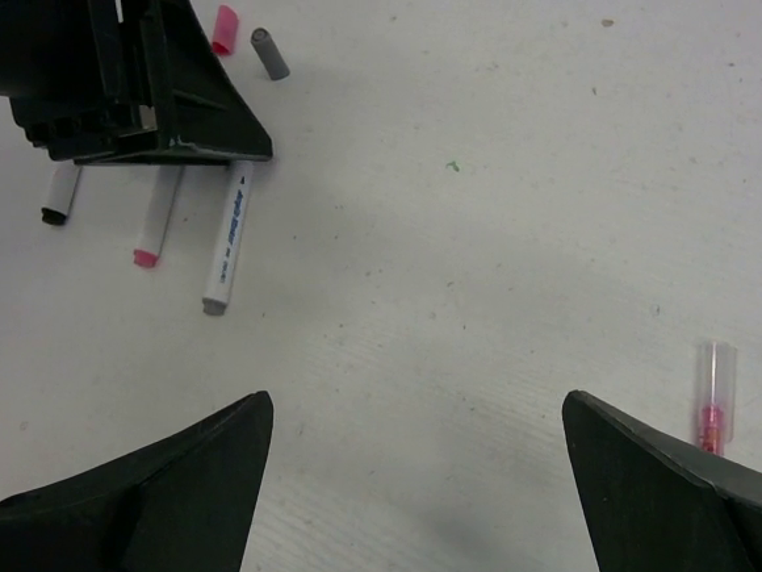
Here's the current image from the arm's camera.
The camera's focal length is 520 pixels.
Coming at the pink pen cap near (x=717, y=355) from the side nearest the gripper: is that from the right or left in the image?
Answer:
left
Cutting the photo along a vertical line between the white pen near (x=218, y=288) and the pink pen cap near (x=717, y=355), which half, right or left, would the pink pen cap near (x=717, y=355) end up in?
Answer:
right
Would the white pen near (x=218, y=288) get closer to the centre if the camera's view shifted left?
Answer:
yes
